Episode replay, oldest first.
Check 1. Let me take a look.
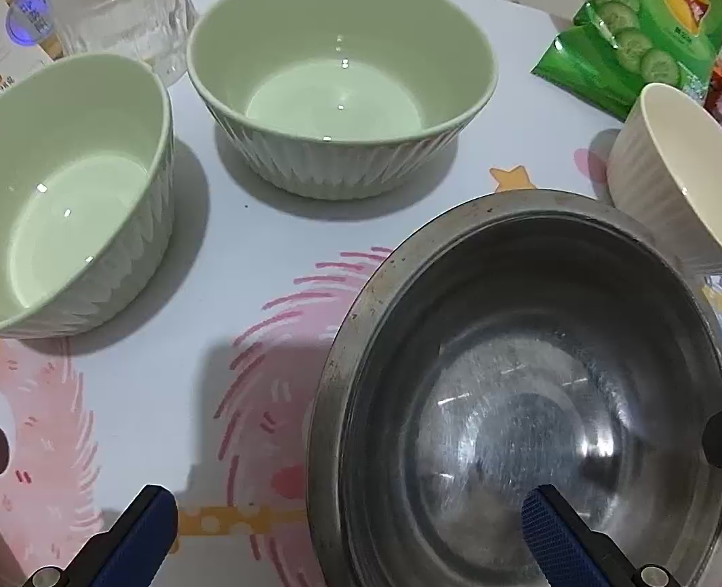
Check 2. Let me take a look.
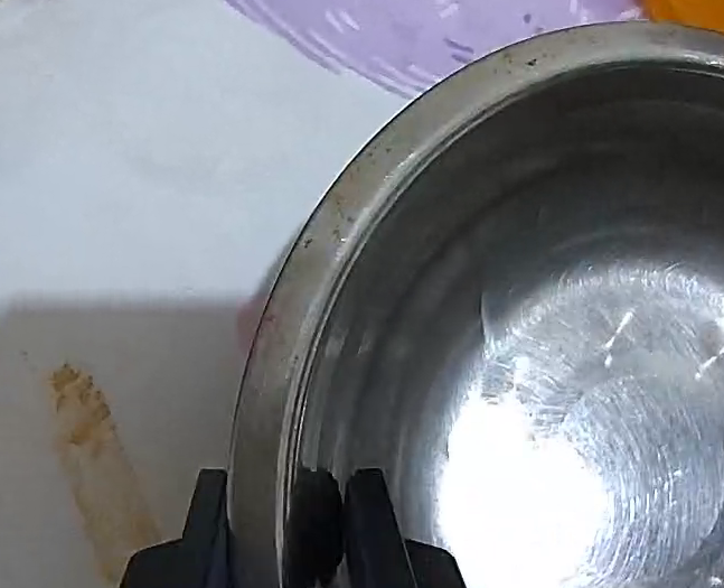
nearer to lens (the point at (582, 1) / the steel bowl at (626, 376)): The steel bowl at (626, 376)
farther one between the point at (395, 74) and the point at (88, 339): The point at (395, 74)
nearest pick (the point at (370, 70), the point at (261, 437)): The point at (261, 437)
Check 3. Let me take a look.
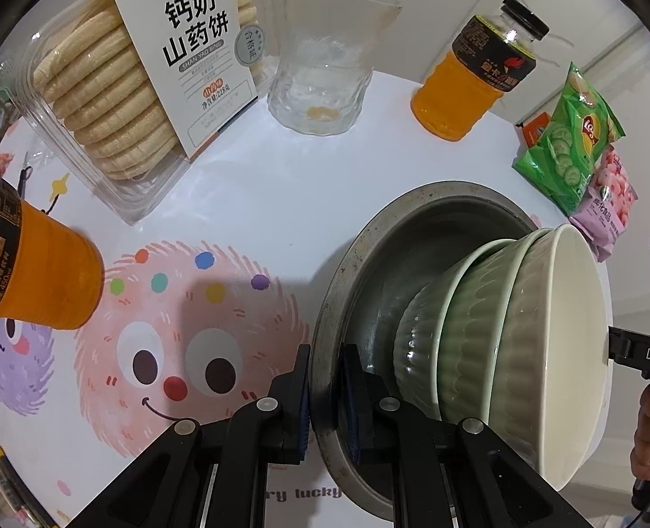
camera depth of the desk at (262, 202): 177 mm
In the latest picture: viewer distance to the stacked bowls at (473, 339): 80 mm
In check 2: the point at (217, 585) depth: 93 mm
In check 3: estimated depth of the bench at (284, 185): 184 mm
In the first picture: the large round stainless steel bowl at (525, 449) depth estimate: 158 mm
